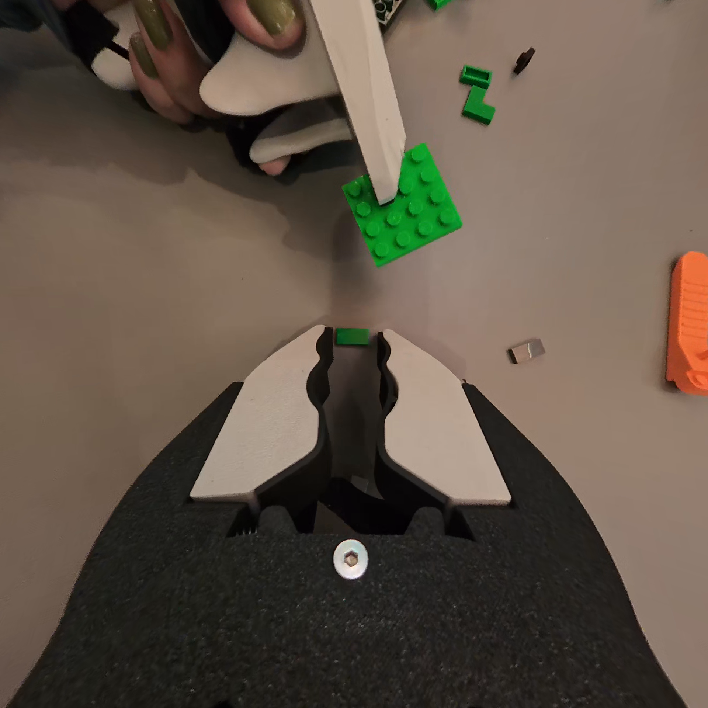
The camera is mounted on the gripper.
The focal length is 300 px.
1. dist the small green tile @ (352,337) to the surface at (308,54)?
Around 10.1cm.
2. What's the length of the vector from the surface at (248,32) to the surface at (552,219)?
Around 15.5cm.
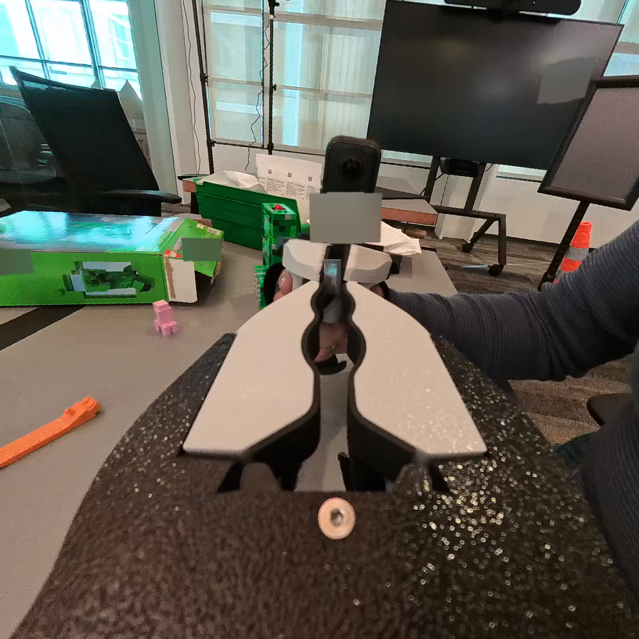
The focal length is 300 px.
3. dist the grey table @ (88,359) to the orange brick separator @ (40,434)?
Around 10.3cm.
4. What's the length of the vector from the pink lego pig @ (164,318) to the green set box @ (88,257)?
Around 13.2cm.
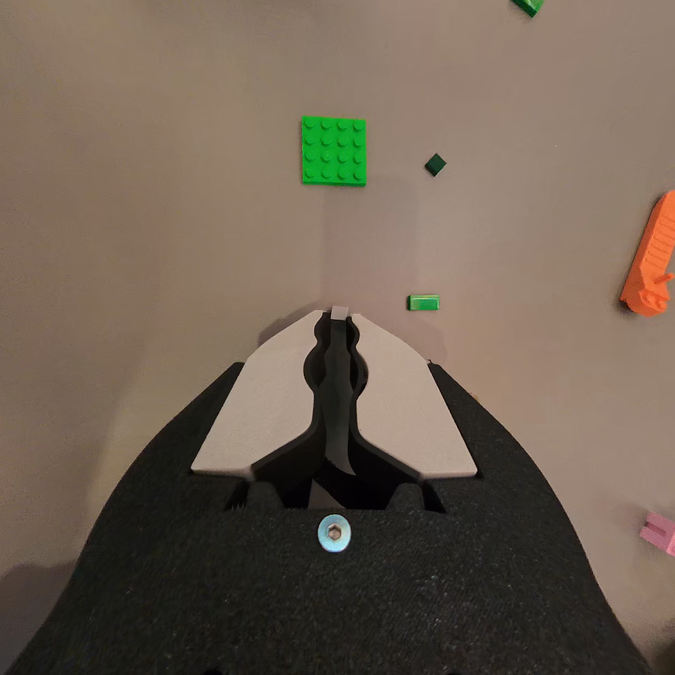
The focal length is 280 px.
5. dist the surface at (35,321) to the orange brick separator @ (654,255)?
Around 32.0cm.
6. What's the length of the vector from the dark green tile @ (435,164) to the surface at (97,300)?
Around 18.0cm.
